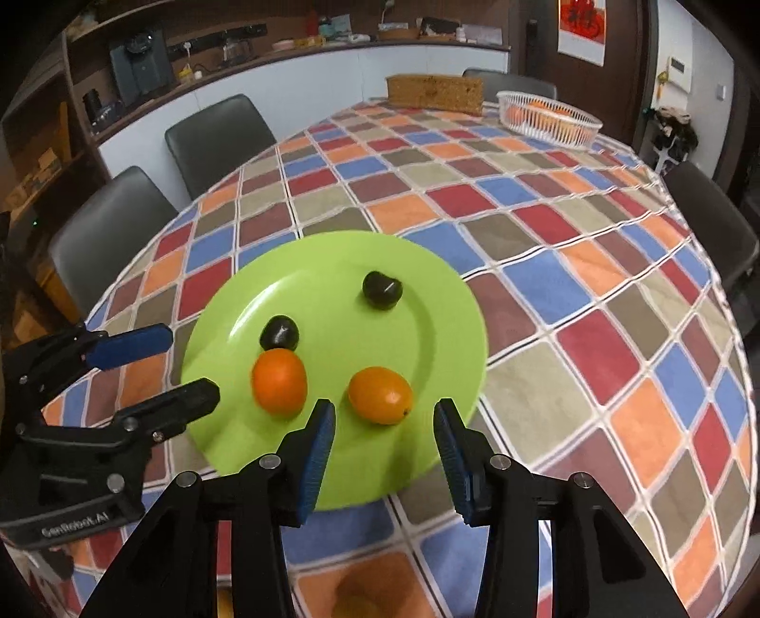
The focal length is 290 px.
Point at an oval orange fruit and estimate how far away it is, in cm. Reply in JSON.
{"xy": [380, 394], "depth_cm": 15.4}
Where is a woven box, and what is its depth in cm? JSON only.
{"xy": [435, 93], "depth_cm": 56.3}
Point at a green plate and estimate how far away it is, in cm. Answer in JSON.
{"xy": [332, 265], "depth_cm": 24.2}
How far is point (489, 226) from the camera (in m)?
0.280
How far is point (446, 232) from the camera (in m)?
0.274
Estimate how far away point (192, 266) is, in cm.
29.0
